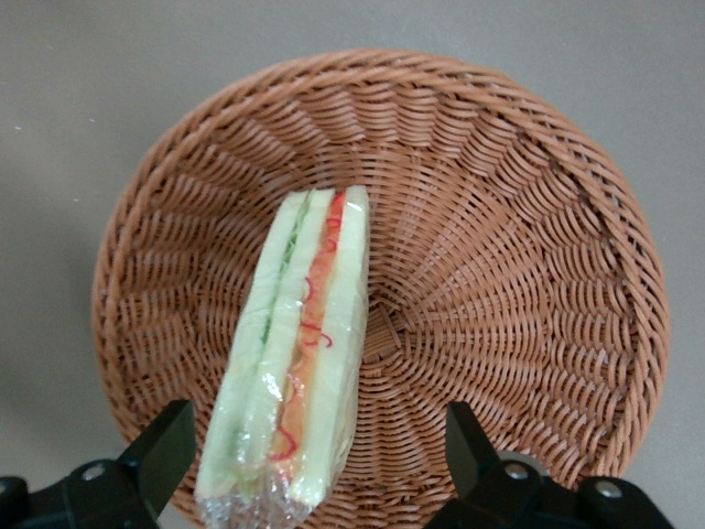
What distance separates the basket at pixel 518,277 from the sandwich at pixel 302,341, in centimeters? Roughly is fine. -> 14 cm
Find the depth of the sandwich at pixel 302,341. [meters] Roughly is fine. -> 0.17 m
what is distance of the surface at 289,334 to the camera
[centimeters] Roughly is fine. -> 17 cm
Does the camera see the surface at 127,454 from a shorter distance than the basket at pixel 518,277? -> yes
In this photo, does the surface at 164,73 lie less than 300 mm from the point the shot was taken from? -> yes
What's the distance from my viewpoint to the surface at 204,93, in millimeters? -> 251 mm
